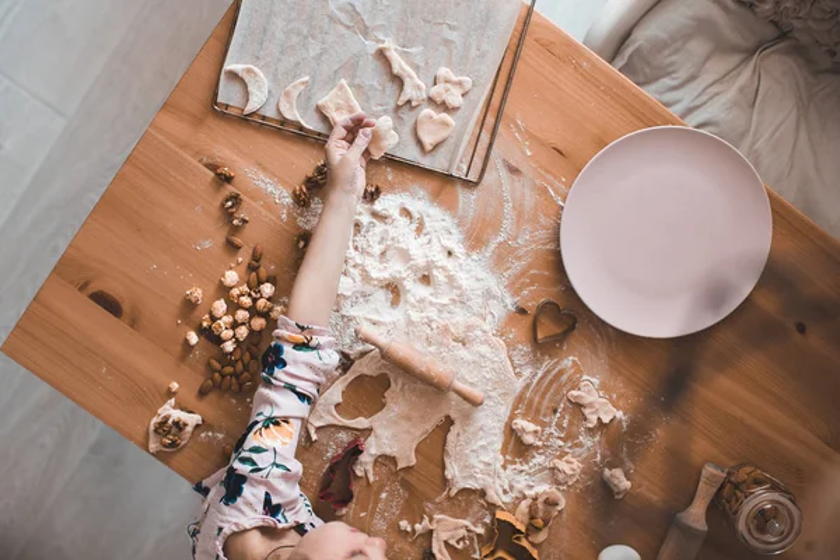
(1) Let me know the depth of the pink ceramic plate at (667,233). Report lengths in feet. Number only.
Solution: 4.3
(2) How far into the scene is the wooden rolling pin at (419,364), counting from the camera (feet)? Number only.
Solution: 4.2
(3) Report the depth value at the cut-out dough shape at (405,74). Report lengths in feet. Number only.
Solution: 4.3
(4) depth of the surface at (179,165)
Report lengths in feet. Number only.
Solution: 4.3
(5) How far from the camera would you say the surface at (409,122) is (feet)? Number only.
Solution: 4.3
(6) Estimate the distance from the camera to the surface at (338,207). Report lengths in feet. Number only.
Solution: 4.2
(7) If I drew a straight line from the cut-out dough shape at (405,74) to the pink ceramic plate at (667,233), how long would it be (feet)? Number only.
Solution: 1.2
